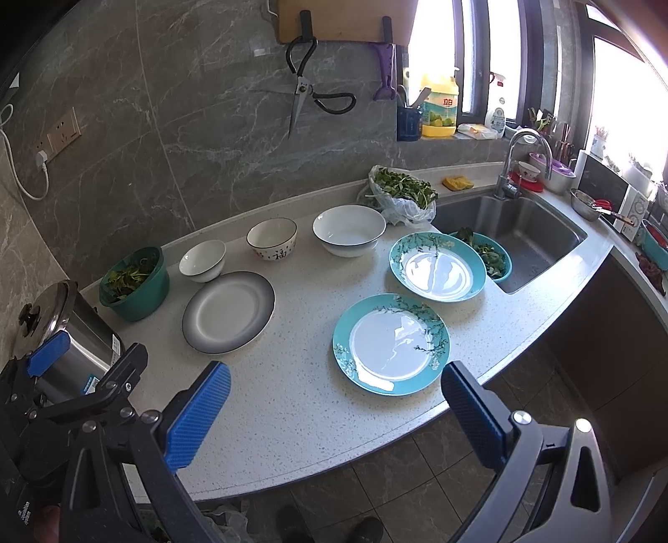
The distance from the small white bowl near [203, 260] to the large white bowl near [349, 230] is 35.2 centimetres.
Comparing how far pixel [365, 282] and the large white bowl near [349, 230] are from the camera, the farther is the large white bowl near [349, 230].
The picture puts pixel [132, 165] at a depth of 37.9 centimetres.
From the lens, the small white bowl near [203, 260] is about 53.8 centimetres away.
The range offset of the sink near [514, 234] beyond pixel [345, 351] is 59.9 centimetres.
